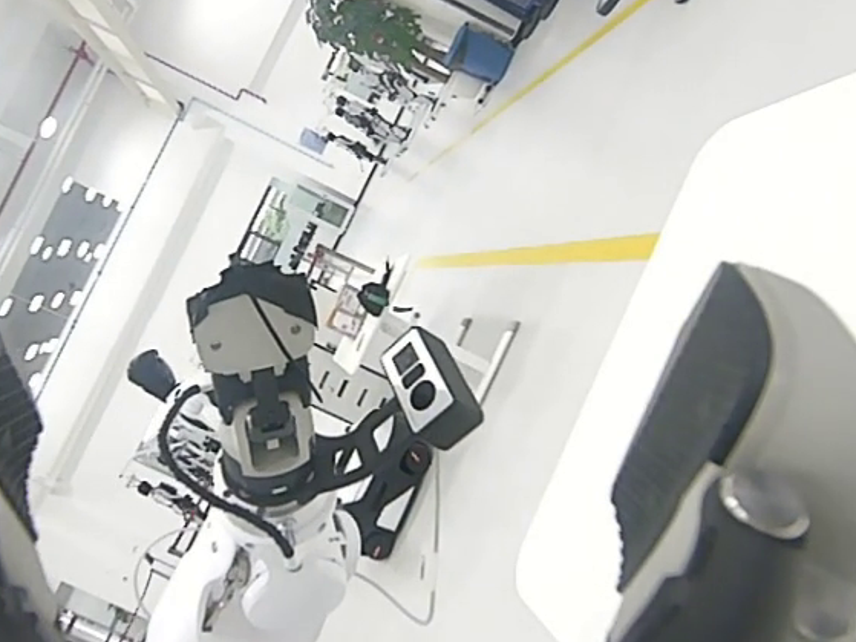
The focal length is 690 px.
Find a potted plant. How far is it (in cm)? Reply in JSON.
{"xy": [378, 29], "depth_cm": 588.6}
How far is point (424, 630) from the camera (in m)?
2.558
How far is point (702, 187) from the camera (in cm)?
77.1
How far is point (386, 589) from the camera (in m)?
3.102
